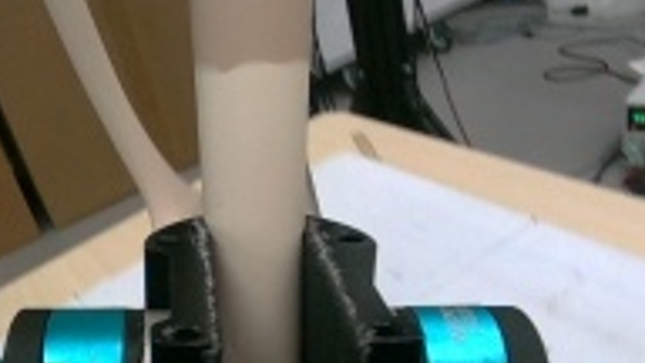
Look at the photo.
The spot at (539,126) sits 200.3 cm from the camera.
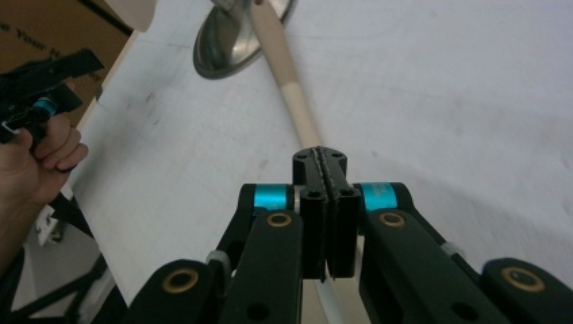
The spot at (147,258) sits 25.8 cm from the camera.
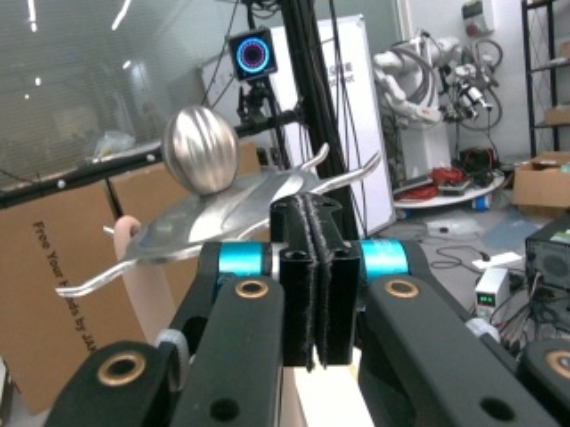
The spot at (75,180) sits 101.5 cm from the camera.
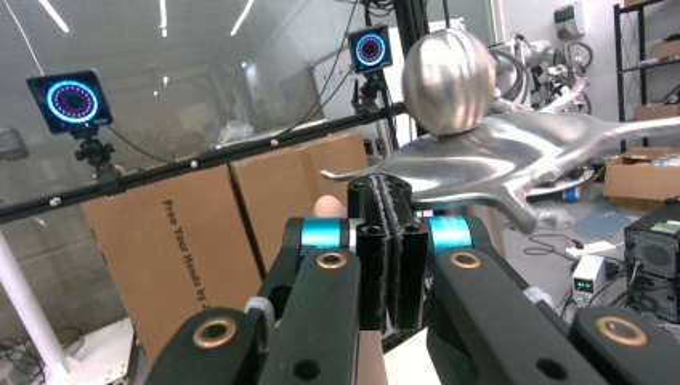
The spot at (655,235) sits 125.2 cm from the camera.
